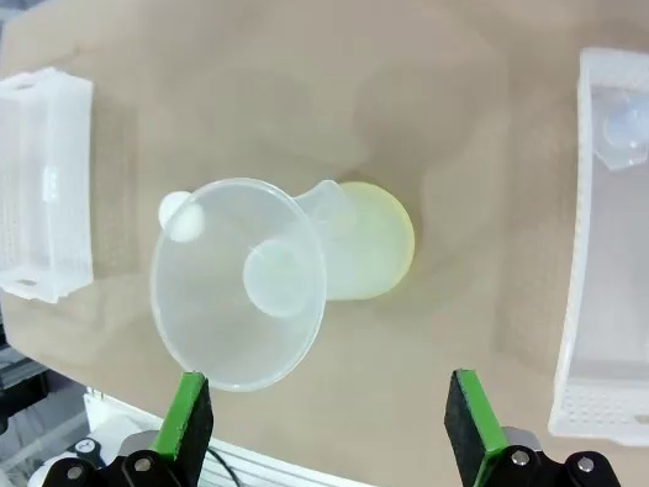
<question>Verify: point (x=42, y=434) has smaller depth from the camera than point (x=341, y=22). Reply YES or NO.</question>
<answer>NO</answer>
<question>What is the depth value of point (x=170, y=11)? Reply in plain English.</question>
<answer>17.8 inches or so.</answer>
<question>Point (x=42, y=434) to point (x=130, y=300), how far? Reply in plain English.</question>
<answer>It's about 93.2 inches.</answer>
<question>In three-dimensional space, how far apart are point (x=559, y=142) and point (x=341, y=22)? Reply in plain English.</question>
<answer>approx 8.8 inches</answer>
